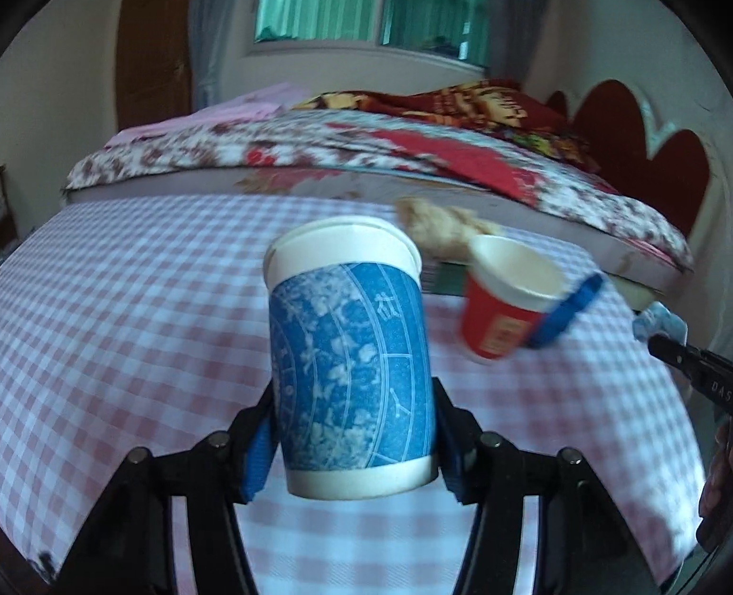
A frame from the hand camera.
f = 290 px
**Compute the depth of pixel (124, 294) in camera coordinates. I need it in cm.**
21.7 centimeters

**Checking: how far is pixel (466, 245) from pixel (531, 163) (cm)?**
50.0 centimeters

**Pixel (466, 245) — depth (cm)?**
22.7 centimeters

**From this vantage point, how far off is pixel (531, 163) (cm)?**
53.4 centimeters

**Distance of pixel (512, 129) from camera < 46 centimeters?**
No

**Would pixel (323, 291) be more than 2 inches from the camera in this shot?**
Yes

